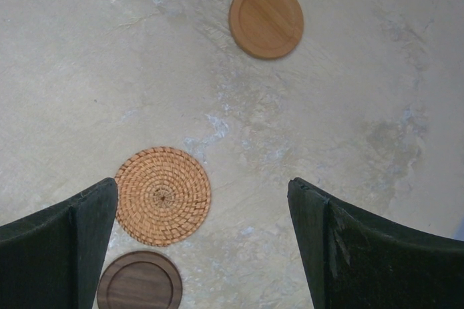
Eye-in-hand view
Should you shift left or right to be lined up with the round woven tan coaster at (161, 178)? left
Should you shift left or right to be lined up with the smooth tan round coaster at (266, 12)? right
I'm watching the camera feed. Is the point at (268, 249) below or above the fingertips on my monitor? below
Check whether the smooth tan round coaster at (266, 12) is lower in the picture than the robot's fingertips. no
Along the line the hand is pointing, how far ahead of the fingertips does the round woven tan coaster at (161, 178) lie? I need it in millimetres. about 93 millimetres
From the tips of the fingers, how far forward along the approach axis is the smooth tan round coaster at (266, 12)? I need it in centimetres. about 25.4 centimetres
